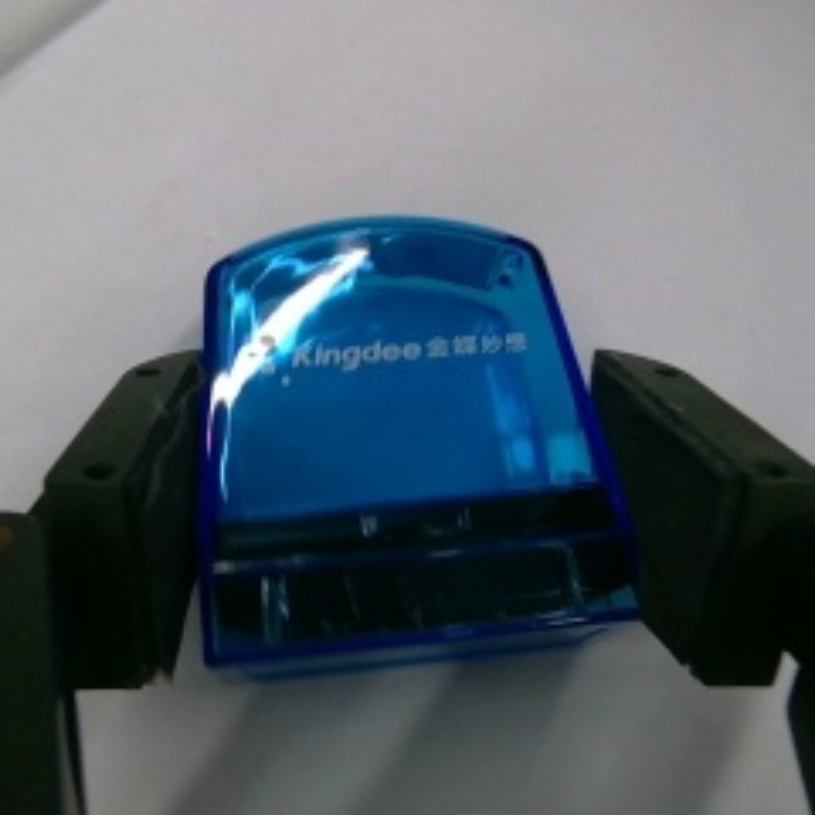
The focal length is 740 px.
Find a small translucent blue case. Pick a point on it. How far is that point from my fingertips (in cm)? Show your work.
Where the fingertips would meet: pixel (415, 420), depth ≈ 11.2 cm
Small translucent blue case: pixel (415, 528), depth ≈ 8.1 cm
Ahead = object depth - fingertip depth = 8.1 - 11.2 = -3.1 cm
Right of the fingertips ≈ -0.3 cm
Down from the fingertips ≈ 1.1 cm
Straight-line distance = √(ahead² + right² + down²) = √((-3.1)² + (-0.3)² + 1.1²) = 3.3 cm
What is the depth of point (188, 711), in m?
0.10
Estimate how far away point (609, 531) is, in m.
0.08
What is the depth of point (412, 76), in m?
0.14
